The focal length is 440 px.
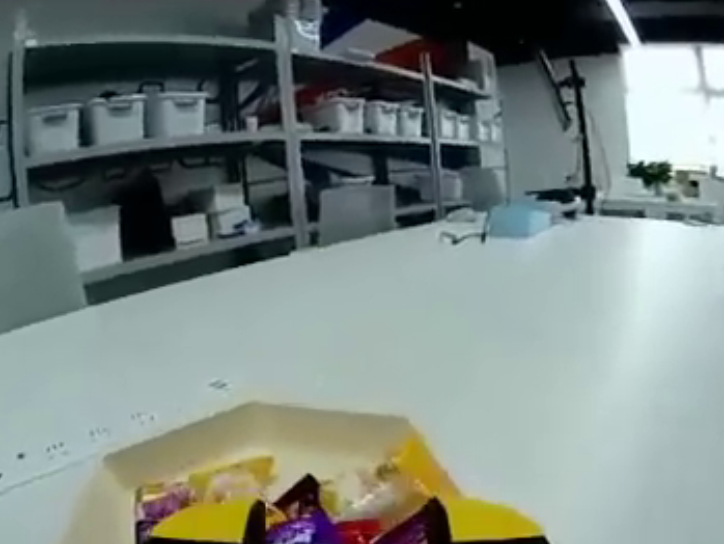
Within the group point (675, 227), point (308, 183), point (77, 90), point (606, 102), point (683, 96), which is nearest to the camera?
point (675, 227)

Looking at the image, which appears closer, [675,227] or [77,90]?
[675,227]

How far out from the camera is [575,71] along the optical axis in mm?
1714

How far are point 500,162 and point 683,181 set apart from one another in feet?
7.531

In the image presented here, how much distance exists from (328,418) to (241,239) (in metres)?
2.044

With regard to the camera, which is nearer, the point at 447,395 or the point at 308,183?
the point at 447,395

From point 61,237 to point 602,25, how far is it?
587.0cm

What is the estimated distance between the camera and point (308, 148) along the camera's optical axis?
311.8 centimetres

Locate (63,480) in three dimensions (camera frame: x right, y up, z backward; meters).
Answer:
(-0.211, -0.143, -0.231)

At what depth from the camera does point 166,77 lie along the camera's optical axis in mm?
2335

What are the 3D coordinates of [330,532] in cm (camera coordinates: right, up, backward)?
(-1.1, -9.9, -14.7)

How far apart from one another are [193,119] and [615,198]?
2.678 m

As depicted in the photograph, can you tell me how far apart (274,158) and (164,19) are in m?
1.259

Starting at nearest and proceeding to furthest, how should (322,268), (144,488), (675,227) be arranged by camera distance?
(144,488)
(322,268)
(675,227)

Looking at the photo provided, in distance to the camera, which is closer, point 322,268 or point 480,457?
point 480,457

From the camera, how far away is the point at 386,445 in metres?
0.240

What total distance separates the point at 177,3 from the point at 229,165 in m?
1.218

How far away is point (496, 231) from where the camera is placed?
115.7 centimetres

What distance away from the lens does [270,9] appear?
2383 millimetres

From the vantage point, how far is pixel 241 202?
247.0 centimetres

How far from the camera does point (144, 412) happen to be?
336 millimetres

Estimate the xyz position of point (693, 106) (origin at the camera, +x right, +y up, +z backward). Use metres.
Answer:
(3.968, 2.058, -3.863)

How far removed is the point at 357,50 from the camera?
2633 millimetres
